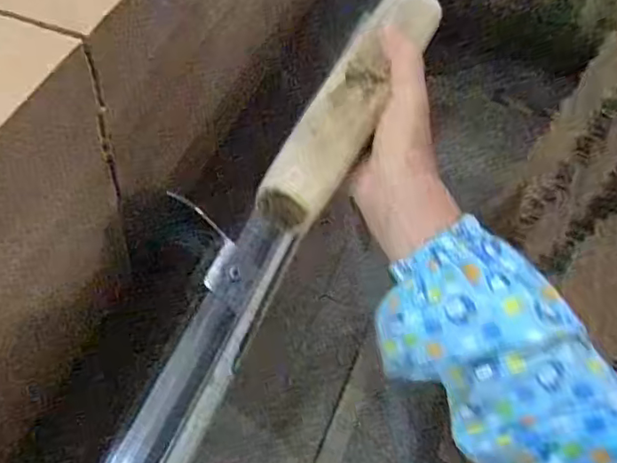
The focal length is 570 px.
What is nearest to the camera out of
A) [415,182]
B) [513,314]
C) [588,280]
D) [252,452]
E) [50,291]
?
[513,314]

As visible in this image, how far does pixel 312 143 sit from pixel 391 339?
0.464 feet

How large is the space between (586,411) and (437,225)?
0.139 meters

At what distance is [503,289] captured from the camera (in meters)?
0.360

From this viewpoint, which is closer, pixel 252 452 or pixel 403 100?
pixel 403 100

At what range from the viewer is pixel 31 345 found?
1.511ft

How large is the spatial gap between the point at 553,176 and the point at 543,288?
99.1 cm

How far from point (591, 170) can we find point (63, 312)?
38.37 inches

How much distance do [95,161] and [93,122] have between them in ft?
0.114

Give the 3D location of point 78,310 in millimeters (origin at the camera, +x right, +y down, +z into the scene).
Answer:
(-211, 72, 499)

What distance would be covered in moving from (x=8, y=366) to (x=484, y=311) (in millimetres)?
368

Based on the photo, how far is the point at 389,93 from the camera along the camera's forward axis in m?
0.402

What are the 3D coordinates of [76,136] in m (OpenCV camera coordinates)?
(-0.186, -0.076, 0.440)

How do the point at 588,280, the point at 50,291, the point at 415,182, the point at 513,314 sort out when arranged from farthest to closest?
the point at 588,280 > the point at 50,291 > the point at 415,182 > the point at 513,314

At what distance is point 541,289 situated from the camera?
364 mm

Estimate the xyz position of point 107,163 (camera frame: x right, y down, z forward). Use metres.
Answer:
(-0.178, -0.060, 0.489)

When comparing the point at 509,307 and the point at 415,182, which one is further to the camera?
the point at 415,182

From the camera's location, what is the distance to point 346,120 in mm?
392

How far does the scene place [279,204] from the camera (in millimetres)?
386

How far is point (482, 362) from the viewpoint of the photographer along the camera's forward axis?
36.0 cm

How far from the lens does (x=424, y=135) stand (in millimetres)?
393

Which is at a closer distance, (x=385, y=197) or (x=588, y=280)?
(x=385, y=197)

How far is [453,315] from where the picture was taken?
1.172ft
